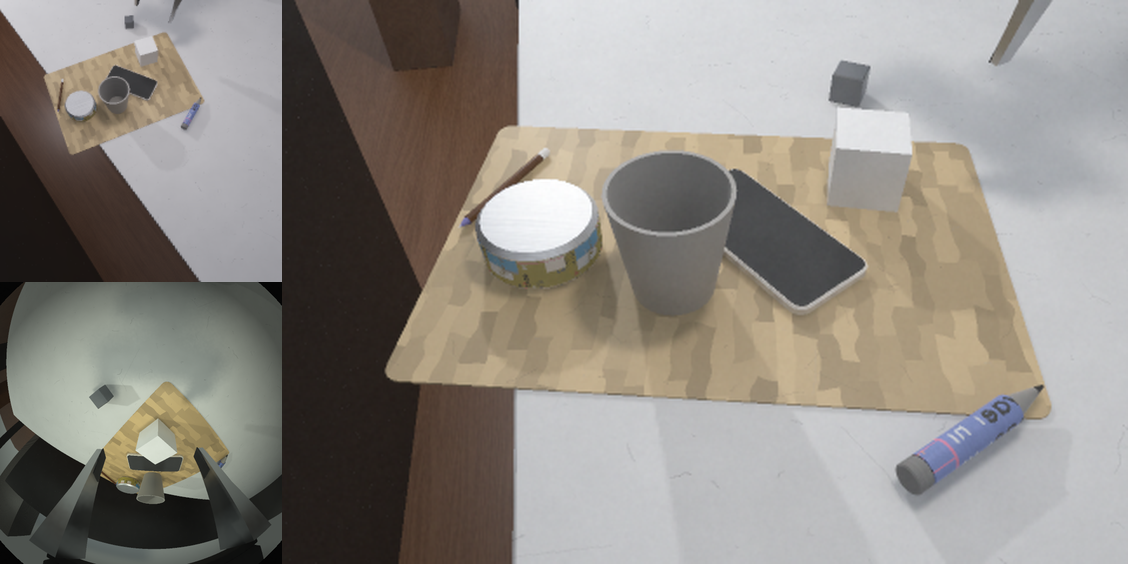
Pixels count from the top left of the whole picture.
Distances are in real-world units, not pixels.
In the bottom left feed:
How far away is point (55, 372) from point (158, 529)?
92.3cm

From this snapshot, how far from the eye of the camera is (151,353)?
6.30 inches

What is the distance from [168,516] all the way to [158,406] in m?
0.820

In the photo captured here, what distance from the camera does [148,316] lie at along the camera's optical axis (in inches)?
4.92

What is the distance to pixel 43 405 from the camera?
249mm

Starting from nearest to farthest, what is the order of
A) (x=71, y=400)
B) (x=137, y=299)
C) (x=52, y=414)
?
(x=137, y=299) < (x=71, y=400) < (x=52, y=414)

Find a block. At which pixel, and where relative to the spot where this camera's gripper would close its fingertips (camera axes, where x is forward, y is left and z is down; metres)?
(156,442), offset (0.071, -0.016, 0.000)

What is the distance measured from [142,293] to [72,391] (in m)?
0.239

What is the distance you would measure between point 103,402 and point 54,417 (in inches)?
7.99

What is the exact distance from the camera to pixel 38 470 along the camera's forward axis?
1.519 ft

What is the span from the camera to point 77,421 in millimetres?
261

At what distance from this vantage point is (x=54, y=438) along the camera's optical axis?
323mm

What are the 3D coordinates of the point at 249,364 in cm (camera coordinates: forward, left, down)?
(12.8, -21.1, -11.4)

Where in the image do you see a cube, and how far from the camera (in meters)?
(101, 396), 0.184 meters

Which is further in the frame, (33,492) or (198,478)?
(33,492)

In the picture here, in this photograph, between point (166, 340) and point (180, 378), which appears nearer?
point (166, 340)

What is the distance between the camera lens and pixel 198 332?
12.6 centimetres

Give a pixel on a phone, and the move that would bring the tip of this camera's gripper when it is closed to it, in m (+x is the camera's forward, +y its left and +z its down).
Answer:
(147, 465), offset (0.184, -0.008, 0.085)

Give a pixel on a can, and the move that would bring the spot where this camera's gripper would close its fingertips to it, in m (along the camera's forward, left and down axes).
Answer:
(128,485), offset (0.220, 0.051, 0.172)

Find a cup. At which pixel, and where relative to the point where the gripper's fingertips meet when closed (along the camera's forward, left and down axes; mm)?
(151, 489), offset (155, -18, 146)

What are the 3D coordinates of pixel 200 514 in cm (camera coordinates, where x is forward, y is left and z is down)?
(67.0, -51.6, 80.1)

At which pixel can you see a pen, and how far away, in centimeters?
(108, 478), 38.5 centimeters

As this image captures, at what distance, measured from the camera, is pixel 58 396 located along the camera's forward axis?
227mm
